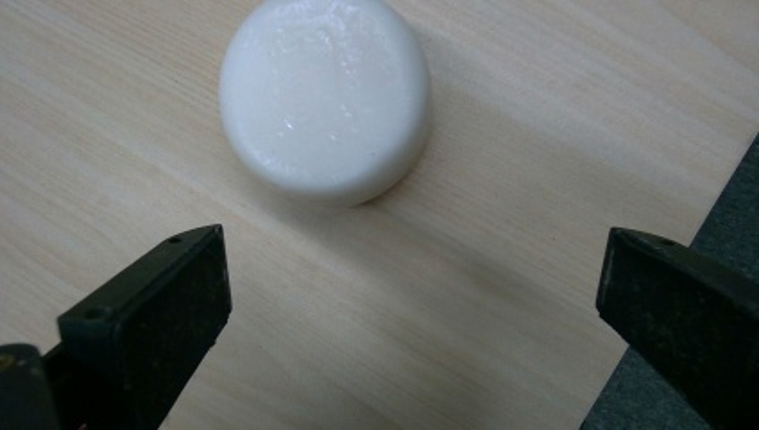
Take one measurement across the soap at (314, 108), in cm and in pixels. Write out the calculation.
True size ≈ 6.4 cm
Edges: (219, 108), (432, 108)
Size in the image = 432 − 219 = 213 px
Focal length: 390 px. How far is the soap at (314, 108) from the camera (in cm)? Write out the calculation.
Depth = focal length × true size / size in the image = 390 × 6.4 / 213 = 11.7 cm
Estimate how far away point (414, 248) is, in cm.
14.5
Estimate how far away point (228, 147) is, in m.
0.154
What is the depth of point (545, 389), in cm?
13.9
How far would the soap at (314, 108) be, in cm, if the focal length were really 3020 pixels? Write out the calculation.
Depth = focal length × true size / size in the image = 3020 × 6.4 / 213 = 90.7 cm
